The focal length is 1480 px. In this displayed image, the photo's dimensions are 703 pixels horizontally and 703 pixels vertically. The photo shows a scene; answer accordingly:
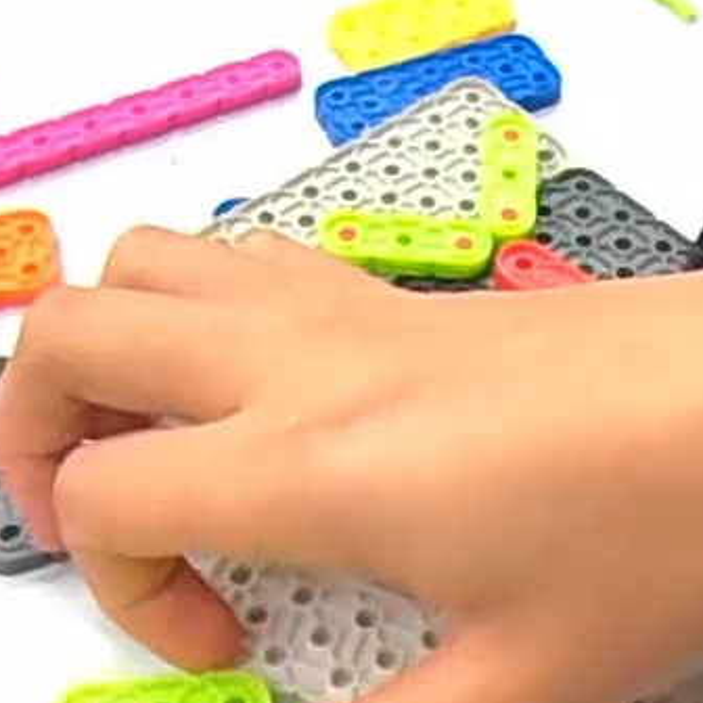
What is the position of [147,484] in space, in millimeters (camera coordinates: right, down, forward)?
(-32, 20, 236)

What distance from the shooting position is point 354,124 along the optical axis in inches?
14.36

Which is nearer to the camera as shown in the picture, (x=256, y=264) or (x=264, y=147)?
(x=256, y=264)

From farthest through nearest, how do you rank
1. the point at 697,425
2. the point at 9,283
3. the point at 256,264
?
the point at 9,283, the point at 256,264, the point at 697,425

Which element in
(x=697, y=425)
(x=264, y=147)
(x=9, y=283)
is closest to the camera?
(x=697, y=425)

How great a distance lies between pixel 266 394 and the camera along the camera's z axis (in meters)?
0.23

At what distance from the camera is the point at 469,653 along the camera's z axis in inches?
8.84

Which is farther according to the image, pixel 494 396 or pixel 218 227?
pixel 218 227

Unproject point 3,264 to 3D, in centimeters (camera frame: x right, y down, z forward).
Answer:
(-7.7, -2.0, 33.4)

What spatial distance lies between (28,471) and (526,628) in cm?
9.7

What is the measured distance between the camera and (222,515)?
0.23 m

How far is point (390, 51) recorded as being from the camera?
38.2cm

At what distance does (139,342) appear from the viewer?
0.24 metres

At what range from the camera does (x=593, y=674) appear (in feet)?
0.73

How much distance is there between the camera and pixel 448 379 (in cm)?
22.3

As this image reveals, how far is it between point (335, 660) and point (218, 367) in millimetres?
65

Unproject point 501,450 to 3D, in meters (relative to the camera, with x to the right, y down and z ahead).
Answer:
(0.022, 0.014, 0.218)

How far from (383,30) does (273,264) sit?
5.68 inches

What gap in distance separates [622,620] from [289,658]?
0.07 meters

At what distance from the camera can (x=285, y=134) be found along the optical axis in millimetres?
368

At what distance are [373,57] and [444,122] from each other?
4.1cm

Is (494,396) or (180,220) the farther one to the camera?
(180,220)
